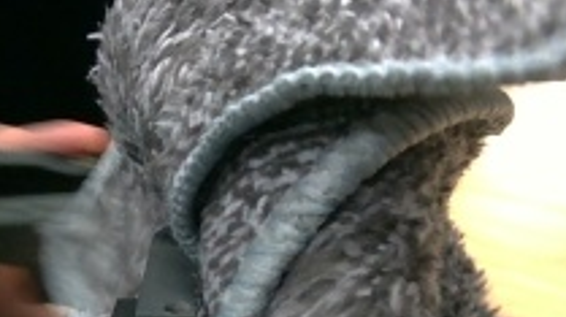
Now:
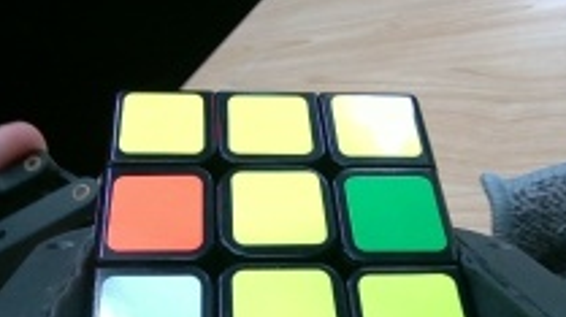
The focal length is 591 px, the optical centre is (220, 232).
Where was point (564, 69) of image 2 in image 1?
[521, 247]
